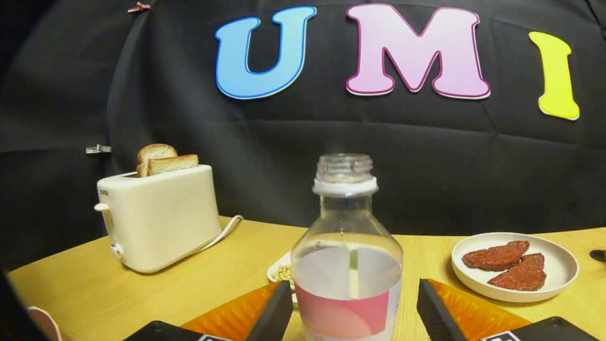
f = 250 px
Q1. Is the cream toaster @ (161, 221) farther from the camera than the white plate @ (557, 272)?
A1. yes

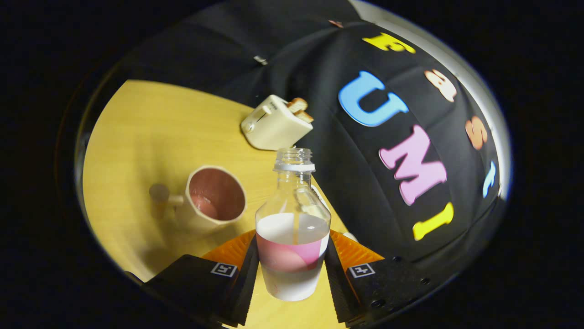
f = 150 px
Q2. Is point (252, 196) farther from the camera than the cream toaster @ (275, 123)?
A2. no

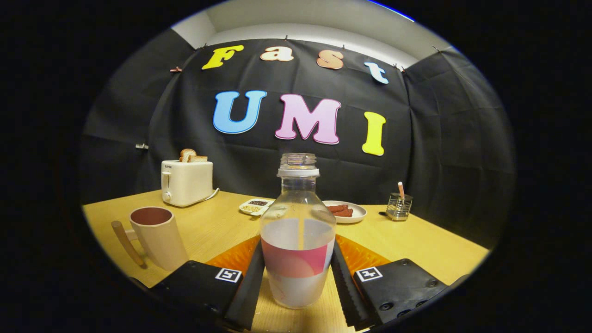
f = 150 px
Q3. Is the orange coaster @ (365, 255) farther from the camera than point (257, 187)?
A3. no

